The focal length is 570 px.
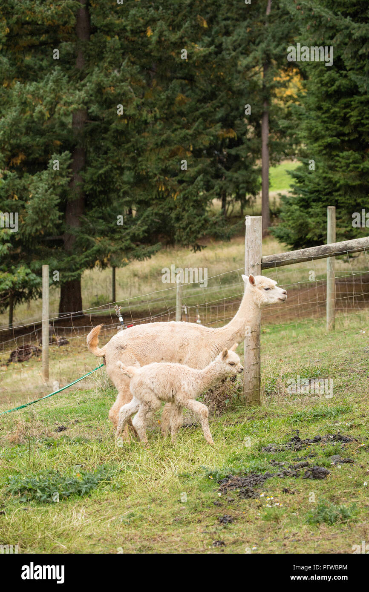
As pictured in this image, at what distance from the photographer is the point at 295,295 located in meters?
18.5

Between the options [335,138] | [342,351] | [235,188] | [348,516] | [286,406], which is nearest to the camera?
[348,516]

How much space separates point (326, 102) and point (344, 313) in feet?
20.2

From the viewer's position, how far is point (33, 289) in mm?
19047

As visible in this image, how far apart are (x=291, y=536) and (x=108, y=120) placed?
16378 mm

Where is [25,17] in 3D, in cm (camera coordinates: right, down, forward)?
(-467, -821, 1675)

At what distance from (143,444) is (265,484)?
5.50 ft

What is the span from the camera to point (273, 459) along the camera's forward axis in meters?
5.75

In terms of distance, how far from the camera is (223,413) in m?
7.46

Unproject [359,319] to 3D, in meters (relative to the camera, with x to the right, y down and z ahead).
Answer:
(4.08, 0.54, 13.27)

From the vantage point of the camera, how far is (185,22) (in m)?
18.1

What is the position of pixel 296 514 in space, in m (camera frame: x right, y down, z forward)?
(0.92, 1.79, 4.66)

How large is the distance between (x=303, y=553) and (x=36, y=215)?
13684 millimetres

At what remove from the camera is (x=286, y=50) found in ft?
88.0

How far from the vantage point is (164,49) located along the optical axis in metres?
18.2

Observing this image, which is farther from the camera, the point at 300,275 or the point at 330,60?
the point at 300,275

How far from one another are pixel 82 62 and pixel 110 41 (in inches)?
76.4

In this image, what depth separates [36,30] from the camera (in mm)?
18094

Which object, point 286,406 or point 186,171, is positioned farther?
point 186,171

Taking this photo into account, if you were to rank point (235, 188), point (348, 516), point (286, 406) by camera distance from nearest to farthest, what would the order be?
point (348, 516) < point (286, 406) < point (235, 188)

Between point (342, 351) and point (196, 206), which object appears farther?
point (196, 206)

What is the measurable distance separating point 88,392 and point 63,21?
1274cm

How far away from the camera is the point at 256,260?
7.46 m
